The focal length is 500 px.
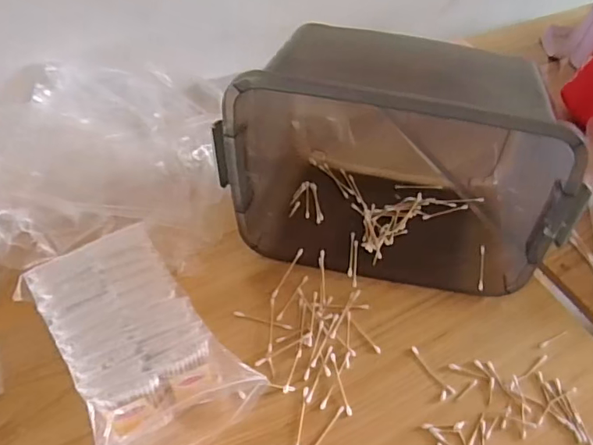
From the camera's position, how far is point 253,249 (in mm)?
649

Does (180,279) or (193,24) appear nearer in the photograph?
(180,279)

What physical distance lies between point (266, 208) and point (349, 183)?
14.1 cm

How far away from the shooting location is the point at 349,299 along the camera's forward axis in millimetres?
605

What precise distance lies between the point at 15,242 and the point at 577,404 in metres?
0.659

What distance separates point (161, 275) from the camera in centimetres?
55.7

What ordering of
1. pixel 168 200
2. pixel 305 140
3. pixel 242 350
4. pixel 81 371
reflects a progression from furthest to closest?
1. pixel 305 140
2. pixel 168 200
3. pixel 242 350
4. pixel 81 371

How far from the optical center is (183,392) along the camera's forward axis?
1.673 feet

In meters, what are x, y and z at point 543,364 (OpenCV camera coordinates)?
(0.296, 0.169, 0.545)

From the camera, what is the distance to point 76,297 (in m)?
0.550

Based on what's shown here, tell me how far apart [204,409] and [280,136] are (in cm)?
38.7

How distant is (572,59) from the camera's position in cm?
96.4

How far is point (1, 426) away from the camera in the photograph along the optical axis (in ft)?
1.777

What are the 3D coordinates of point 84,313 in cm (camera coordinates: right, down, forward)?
(-20.9, 9.5, 53.6)

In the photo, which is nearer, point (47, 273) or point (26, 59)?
point (47, 273)

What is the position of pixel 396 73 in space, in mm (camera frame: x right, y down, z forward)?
(110, -157, 529)

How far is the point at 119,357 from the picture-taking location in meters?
0.500

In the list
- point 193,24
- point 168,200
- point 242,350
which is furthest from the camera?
point 193,24

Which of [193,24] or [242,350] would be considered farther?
[193,24]

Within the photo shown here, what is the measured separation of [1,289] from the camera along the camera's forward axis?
2.068 ft

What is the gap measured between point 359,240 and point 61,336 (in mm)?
350

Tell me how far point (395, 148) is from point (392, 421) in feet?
1.462

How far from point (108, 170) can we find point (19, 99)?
0.549ft
